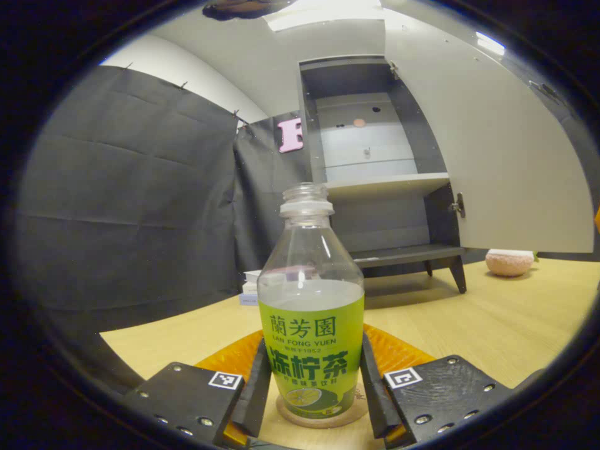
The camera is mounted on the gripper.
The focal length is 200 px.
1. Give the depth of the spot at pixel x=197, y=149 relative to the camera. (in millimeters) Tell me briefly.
1058 mm, roughly.
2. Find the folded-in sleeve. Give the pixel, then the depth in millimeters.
I can't tell, because I don't see any folded-in sleeve.
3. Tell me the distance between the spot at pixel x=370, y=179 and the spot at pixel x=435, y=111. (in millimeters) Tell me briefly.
The distance is about 299 mm.
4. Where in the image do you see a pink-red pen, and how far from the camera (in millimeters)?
I don't see the pink-red pen anywhere in the frame.
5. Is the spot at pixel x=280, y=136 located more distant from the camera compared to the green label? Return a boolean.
True
